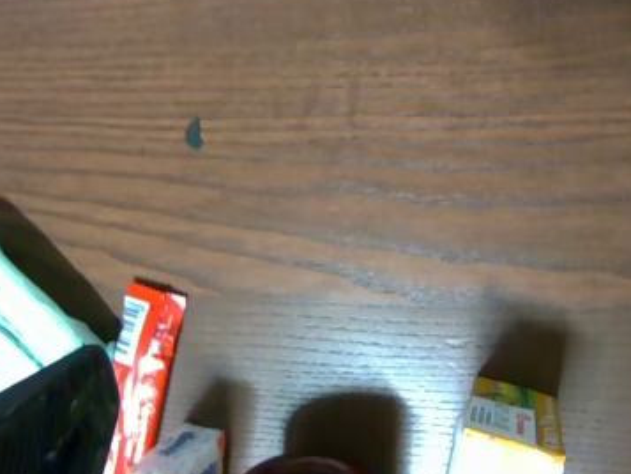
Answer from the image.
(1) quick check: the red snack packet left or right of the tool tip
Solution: Left
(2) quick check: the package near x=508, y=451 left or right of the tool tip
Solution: Right
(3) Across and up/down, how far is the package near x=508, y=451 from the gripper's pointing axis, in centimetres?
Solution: Right by 4.3 cm, then down by 10.6 cm
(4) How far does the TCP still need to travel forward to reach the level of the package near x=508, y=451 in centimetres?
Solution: 7.7 cm
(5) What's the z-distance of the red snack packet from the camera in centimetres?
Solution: 29.7 cm
